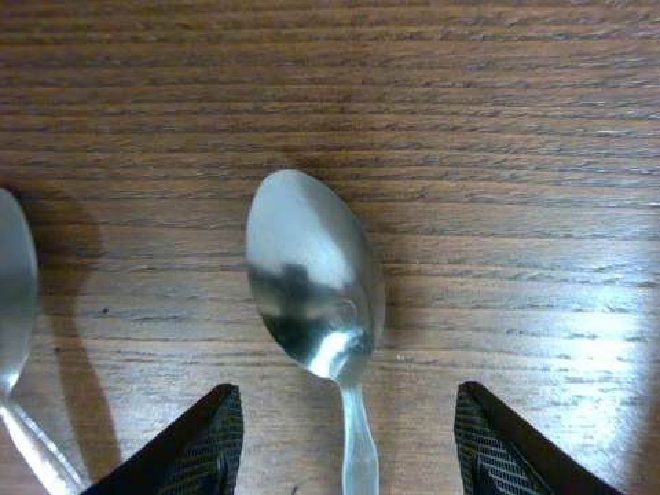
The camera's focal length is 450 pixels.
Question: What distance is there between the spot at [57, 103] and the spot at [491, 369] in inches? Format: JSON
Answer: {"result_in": 4.4}

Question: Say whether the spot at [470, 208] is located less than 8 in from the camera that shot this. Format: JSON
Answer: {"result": true}

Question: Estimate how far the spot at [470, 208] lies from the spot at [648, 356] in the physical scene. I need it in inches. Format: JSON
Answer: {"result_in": 2.4}

